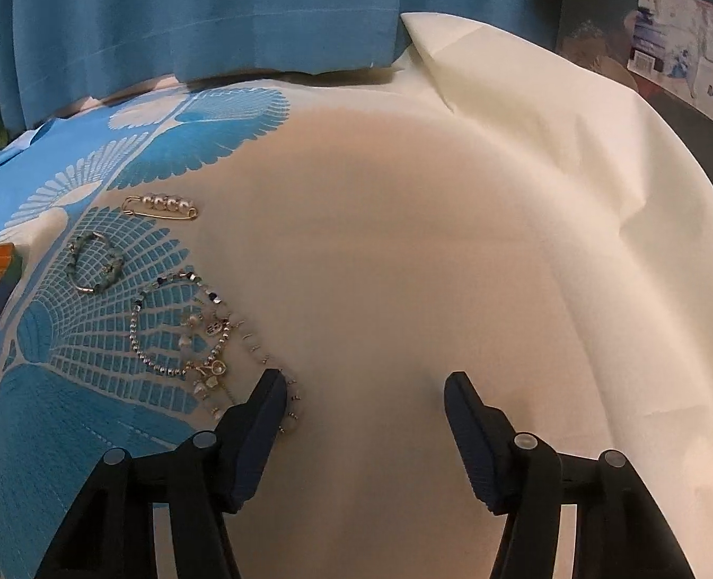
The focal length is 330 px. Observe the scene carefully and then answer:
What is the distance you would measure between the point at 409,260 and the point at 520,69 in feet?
0.826

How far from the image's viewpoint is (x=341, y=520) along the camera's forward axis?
0.304 feet

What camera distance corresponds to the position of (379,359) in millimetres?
136

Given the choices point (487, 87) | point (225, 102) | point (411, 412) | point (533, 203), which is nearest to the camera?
point (411, 412)

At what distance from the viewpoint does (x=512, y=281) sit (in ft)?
0.558

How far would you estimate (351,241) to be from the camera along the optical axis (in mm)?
181

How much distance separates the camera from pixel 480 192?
8.96 inches

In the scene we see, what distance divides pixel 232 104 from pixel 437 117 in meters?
0.245

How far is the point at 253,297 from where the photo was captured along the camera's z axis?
0.153 metres

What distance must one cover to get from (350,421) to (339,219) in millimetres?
120

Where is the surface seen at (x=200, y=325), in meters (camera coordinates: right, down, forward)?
(-0.073, 0.017, 0.140)

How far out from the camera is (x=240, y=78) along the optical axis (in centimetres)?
40.4

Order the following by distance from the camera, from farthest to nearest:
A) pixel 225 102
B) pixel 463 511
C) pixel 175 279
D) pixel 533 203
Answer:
pixel 225 102
pixel 533 203
pixel 175 279
pixel 463 511

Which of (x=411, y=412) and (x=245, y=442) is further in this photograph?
(x=411, y=412)

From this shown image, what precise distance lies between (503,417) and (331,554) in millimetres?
74

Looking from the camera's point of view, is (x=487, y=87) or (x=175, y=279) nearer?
(x=175, y=279)

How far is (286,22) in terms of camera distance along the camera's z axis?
30.7 centimetres

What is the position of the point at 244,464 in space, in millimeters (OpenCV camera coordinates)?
(-30, 47, 75)

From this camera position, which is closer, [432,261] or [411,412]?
[411,412]

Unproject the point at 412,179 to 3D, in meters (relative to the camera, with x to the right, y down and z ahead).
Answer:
(0.041, -0.081, 0.229)

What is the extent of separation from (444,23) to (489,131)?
16.9 centimetres

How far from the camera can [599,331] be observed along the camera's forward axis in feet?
0.488

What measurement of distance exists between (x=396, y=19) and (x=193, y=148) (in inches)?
11.59
